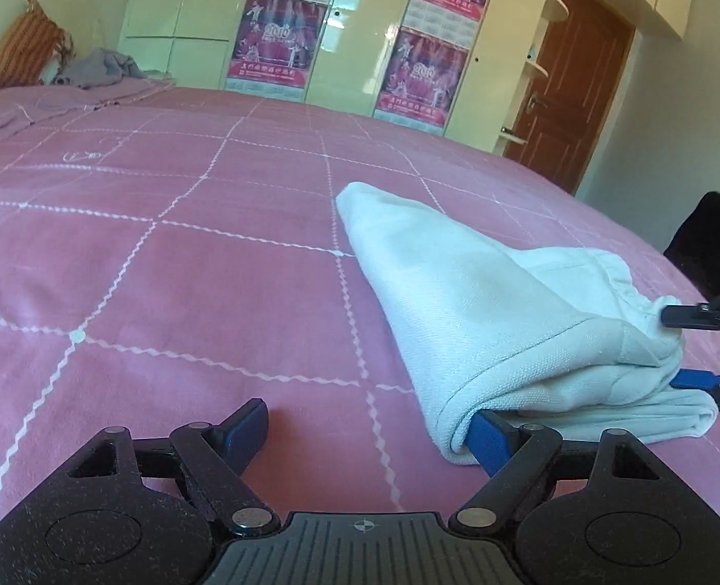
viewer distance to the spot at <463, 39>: 167.8 cm.
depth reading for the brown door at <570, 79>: 233.1 cm.
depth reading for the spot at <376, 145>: 81.0 cm.
